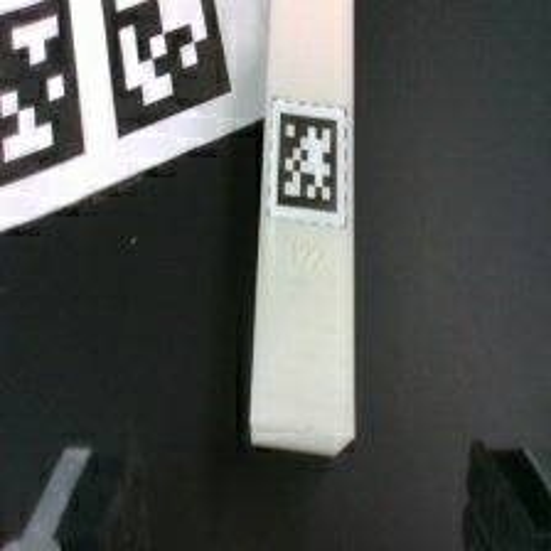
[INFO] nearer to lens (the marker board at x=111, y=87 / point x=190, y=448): Point x=190, y=448
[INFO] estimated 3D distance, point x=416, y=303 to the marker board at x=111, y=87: 13.5 cm
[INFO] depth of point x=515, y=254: 15.9 cm
